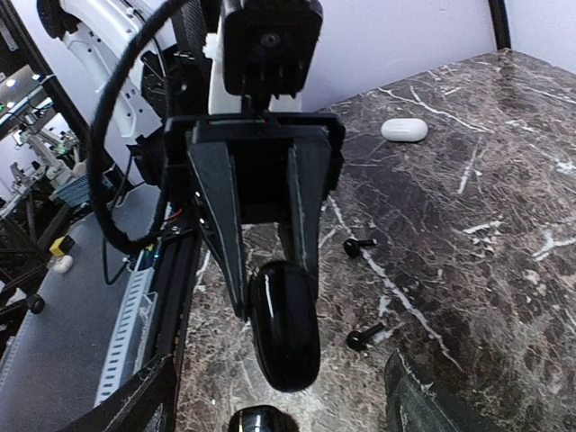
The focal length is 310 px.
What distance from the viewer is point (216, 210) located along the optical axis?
13.1 cm

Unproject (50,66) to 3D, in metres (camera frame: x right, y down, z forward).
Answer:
(-0.529, -0.349, 0.518)

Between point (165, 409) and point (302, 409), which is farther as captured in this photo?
point (302, 409)

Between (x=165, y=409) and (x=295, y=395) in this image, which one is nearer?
(x=165, y=409)

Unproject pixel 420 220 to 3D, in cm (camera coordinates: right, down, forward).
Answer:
(14.1, 0.3, 28.7)

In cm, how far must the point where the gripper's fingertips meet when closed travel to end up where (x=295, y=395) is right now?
14.7

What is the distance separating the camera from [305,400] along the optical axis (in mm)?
205

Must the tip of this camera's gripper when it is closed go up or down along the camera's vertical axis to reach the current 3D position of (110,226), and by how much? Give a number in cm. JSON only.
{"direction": "up", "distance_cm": 4.8}

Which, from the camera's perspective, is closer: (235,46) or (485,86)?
(235,46)

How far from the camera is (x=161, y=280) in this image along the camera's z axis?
39.1cm

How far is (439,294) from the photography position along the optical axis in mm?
222

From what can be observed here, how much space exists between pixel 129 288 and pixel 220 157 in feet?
1.160

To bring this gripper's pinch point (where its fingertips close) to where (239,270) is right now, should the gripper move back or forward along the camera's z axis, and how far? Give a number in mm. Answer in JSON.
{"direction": "forward", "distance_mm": 28}

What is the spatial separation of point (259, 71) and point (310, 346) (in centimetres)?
10.8

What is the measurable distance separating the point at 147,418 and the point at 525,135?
0.448 meters

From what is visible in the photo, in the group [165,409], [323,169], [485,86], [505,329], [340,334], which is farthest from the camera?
[485,86]

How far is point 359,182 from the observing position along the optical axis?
37.2cm

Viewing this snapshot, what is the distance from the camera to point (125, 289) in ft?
1.340

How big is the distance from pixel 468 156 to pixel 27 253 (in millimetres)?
3565

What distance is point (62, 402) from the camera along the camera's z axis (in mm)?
283

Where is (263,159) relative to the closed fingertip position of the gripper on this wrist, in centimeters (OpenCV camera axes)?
(-0.9, -8.2, 6.5)

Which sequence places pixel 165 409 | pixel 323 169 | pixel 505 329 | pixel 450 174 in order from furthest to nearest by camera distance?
1. pixel 450 174
2. pixel 505 329
3. pixel 323 169
4. pixel 165 409

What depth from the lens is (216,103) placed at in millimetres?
160

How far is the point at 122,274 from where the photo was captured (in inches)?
17.32

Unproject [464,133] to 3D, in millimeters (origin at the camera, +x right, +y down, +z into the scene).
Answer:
(248, -111, 352)

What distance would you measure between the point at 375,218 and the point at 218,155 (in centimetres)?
22.1

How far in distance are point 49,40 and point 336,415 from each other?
0.835 m
